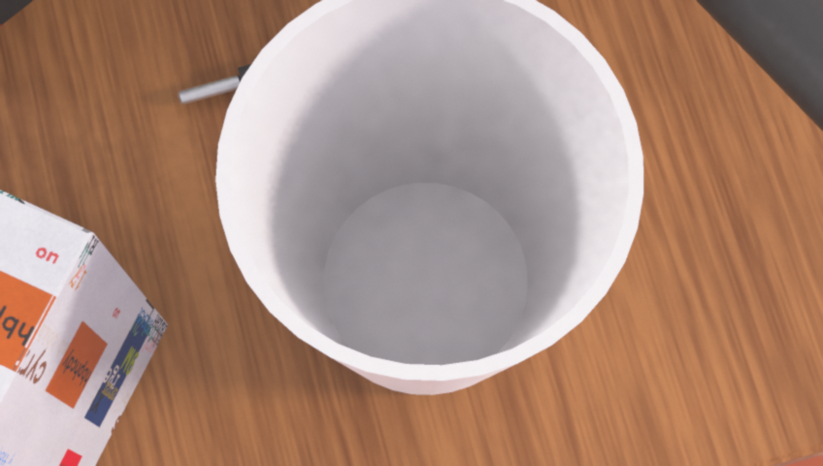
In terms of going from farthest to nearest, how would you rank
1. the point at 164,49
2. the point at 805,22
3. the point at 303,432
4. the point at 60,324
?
the point at 164,49
the point at 303,432
the point at 805,22
the point at 60,324

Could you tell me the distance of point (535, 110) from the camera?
1.077 ft

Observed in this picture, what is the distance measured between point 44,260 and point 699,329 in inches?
7.06

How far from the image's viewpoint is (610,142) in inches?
11.76

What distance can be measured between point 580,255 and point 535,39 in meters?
0.050

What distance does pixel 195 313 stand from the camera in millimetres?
382

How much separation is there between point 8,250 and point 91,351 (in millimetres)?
44

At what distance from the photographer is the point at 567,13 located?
40.6cm

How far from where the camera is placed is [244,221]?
0.962 feet

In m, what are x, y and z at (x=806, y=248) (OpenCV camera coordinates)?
(0.108, 0.004, 0.387)

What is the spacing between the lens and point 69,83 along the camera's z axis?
1.313 ft

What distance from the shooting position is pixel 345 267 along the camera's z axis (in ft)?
1.252

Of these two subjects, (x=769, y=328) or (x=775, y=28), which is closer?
(x=775, y=28)

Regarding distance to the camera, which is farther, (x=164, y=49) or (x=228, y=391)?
(x=164, y=49)

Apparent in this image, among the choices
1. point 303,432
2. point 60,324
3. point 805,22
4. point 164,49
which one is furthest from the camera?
point 164,49

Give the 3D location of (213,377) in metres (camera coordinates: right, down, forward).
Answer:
(-0.053, 0.038, 0.378)

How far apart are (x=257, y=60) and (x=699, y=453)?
163 millimetres

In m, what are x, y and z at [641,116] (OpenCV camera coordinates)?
(0.064, -0.033, 0.397)

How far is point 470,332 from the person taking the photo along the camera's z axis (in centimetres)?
37.7

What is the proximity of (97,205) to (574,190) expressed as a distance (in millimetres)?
139

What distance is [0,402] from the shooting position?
28.2cm

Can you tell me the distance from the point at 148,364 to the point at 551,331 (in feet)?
0.461
